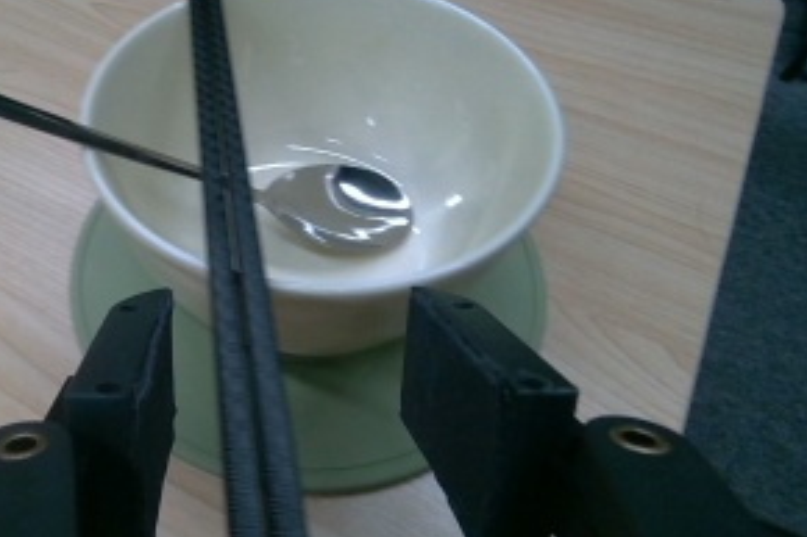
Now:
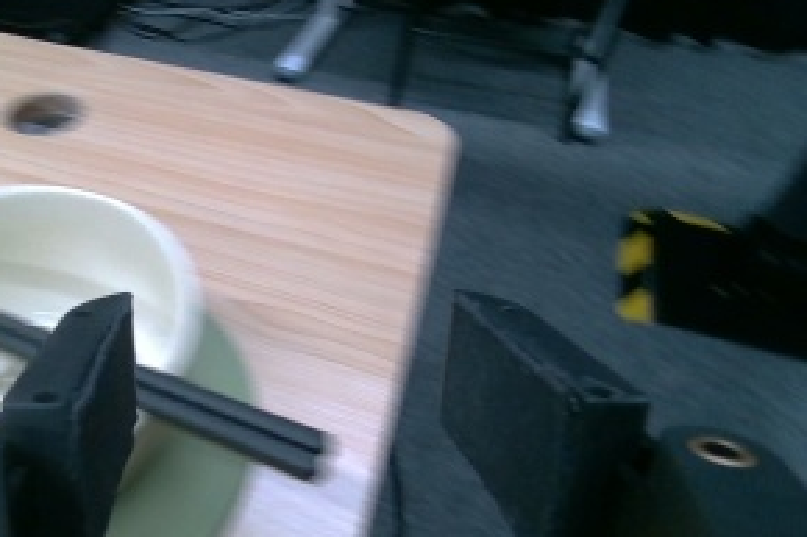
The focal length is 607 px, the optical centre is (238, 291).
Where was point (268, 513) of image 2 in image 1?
hidden
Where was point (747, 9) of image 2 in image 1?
out of view
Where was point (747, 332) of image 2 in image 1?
out of view
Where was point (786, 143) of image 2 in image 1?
out of view
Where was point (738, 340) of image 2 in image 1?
out of view
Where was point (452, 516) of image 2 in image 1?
hidden
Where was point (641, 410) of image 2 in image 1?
on the gripper
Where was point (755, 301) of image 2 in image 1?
out of view
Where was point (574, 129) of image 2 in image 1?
out of view
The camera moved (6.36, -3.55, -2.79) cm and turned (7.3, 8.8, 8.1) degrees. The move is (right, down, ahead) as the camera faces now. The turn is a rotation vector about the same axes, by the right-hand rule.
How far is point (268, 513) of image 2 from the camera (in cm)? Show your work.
Same point in image 1: hidden, so can't triangulate
Estimated depth ≈ 21.8 cm
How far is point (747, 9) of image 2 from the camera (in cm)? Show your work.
Same point in image 1: out of view, so can't triangulate
Estimated depth ≈ 167.3 cm
